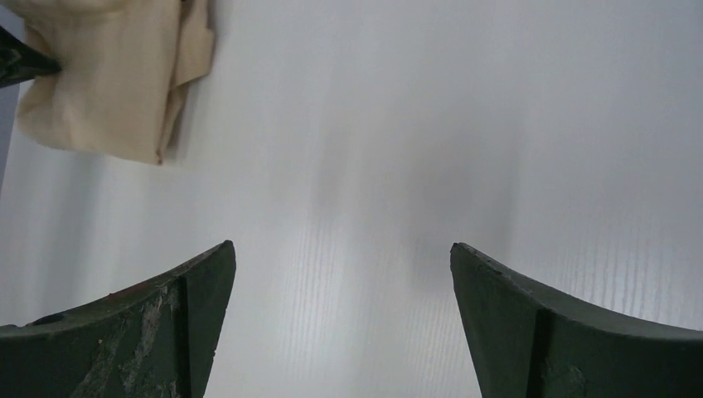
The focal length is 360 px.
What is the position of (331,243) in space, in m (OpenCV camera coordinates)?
(-0.018, 0.036, 0.305)

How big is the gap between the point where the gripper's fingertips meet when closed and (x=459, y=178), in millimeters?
148

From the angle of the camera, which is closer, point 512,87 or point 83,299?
point 512,87

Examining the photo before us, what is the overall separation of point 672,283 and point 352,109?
0.816ft

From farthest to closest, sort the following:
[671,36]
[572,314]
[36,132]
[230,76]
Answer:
[36,132]
[230,76]
[671,36]
[572,314]

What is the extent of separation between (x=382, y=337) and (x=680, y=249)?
19.8cm

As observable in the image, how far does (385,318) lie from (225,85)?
286 mm

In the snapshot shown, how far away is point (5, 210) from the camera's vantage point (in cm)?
56.2

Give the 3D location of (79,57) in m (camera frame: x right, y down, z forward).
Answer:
(-0.331, -0.174, 0.429)

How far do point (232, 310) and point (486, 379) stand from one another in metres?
0.284

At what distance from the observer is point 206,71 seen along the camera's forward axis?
384 millimetres

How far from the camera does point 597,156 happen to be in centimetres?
22.9

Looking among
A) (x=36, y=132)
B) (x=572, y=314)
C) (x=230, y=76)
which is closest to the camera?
(x=572, y=314)

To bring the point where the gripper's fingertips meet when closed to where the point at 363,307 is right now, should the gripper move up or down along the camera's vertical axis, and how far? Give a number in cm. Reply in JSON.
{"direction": "down", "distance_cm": 6.4}

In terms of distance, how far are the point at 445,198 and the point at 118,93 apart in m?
0.367

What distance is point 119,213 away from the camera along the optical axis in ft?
1.425

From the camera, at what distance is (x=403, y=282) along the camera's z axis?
0.902 ft

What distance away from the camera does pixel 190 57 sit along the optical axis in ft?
1.218

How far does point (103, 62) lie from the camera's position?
413 millimetres

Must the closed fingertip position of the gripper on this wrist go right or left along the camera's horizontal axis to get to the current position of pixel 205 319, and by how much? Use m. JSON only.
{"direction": "left", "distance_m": 0.044}

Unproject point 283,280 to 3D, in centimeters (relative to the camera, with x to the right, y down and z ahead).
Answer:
(-6.1, 7.1, 32.1)

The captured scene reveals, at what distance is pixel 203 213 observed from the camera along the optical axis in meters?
0.373

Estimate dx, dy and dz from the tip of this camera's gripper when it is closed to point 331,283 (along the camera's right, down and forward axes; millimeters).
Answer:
(-13, 48, 152)

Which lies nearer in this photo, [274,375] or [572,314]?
[572,314]

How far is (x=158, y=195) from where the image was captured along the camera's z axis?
0.407 meters

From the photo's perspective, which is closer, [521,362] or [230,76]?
[521,362]

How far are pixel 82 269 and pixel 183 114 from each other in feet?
0.815
